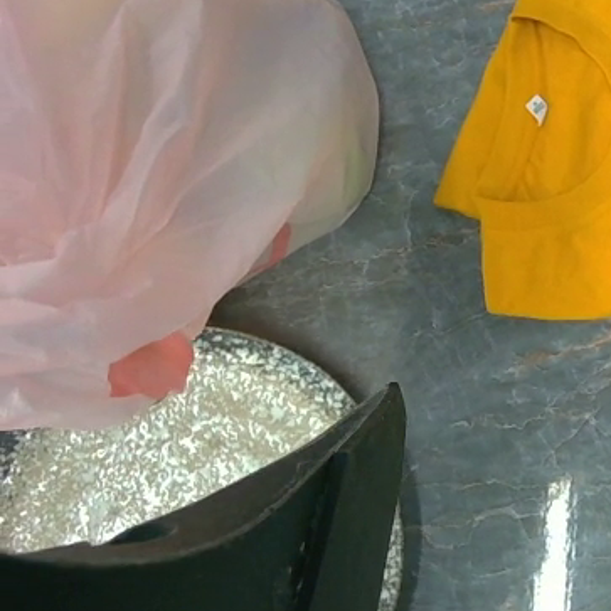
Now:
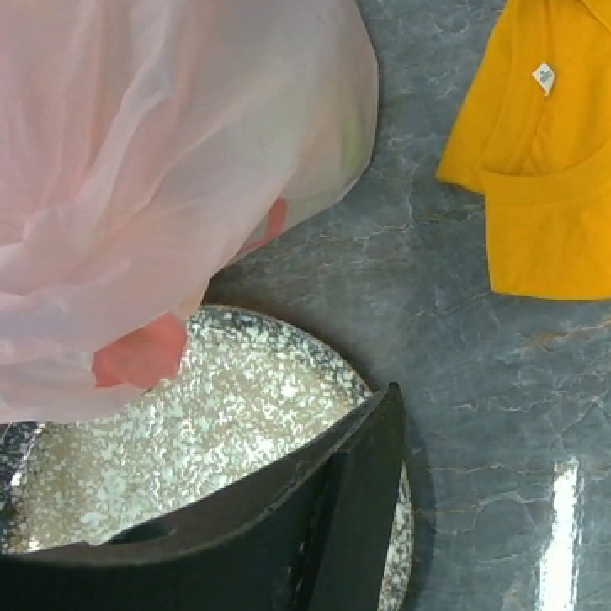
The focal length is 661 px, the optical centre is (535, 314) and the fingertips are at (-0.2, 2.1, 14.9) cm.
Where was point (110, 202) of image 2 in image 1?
[132, 223]
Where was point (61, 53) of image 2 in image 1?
[87, 85]
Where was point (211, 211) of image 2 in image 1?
[223, 233]
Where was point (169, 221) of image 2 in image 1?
[185, 241]
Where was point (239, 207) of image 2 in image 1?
[250, 230]
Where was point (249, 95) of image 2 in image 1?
[260, 124]
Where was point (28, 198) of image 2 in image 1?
[59, 218]
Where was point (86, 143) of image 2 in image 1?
[109, 168]
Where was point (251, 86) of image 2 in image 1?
[262, 116]
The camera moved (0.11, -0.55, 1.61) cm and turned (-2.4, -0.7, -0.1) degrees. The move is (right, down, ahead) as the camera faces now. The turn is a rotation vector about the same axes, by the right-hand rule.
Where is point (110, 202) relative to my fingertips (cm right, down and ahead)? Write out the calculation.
In image 1: (132, 223)
Lens distortion: small
Without the rotation = (132, 223) rotated by (2.4, 0.7, 0.1) degrees = (141, 195)
Parallax in x = 141 − 110 = 31 px
Pixels from centre = 141 − 535 = -394 px
Depth = (focal length × move right − pixels from centre × move ahead) / parallax = (661 × 0.11 − (-394) × 1.61) / 31 = (72.71 − (-634.34)) / 31 = 707.05 / 31 = 22.8 cm
Right of the camera ≈ -14.9 cm
Down from the camera ≈ -3.9 cm
From the fingertips = (right, down, depth) − fingertips = (-14.9, -3.9, 22.8) − (-0.2, 2.1, 14.9) = (-14.7, -6.0, 7.9) cm
Between the fingers? no
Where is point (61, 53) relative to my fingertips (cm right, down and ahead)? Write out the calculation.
In image 1: (87, 85)
Lens distortion: small
Without the rotation = (87, 85) rotated by (2.4, 0.7, 0.1) degrees = (92, 55)
Parallax in x = 92 − 61 = 31 px
Pixels from centre = 92 − 535 = -443 px
Depth = (focal length × move right − pixels from centre × move ahead) / parallax = (661 × 0.11 − (-443) × 1.61) / 31 = (72.71 − (-713.23)) / 31 = 785.94 / 31 = 25.4 cm
Right of the camera ≈ -18.5 cm
Down from the camera ≈ -10.2 cm
From the fingertips = (right, down, depth) − fingertips = (-18.5, -10.2, 25.4) − (-0.2, 2.1, 14.9) = (-18.3, -12.3, 10.5) cm
Between the fingers? no
